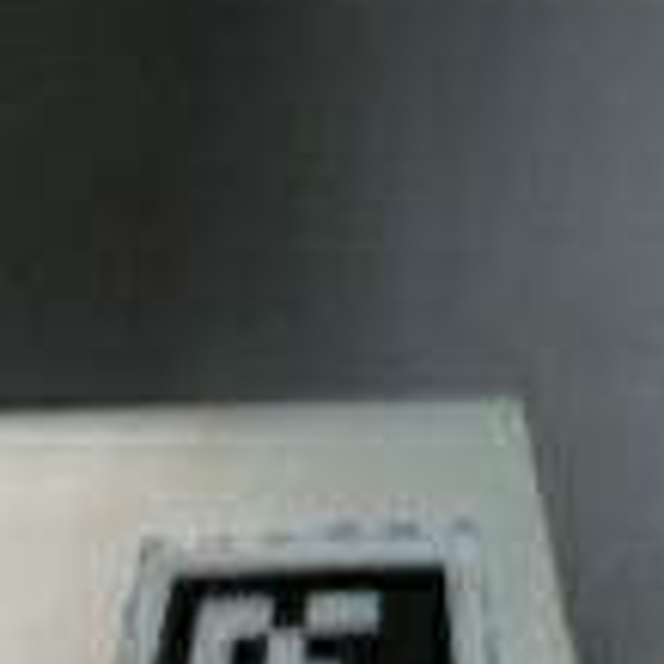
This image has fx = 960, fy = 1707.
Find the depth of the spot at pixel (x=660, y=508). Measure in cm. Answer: About 15.3 cm
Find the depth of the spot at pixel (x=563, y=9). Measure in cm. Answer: About 13.5 cm
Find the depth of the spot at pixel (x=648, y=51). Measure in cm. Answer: About 13.6 cm
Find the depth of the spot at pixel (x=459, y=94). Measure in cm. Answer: About 13.8 cm
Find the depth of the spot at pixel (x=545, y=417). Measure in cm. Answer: About 14.9 cm
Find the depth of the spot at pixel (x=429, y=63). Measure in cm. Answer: About 13.7 cm
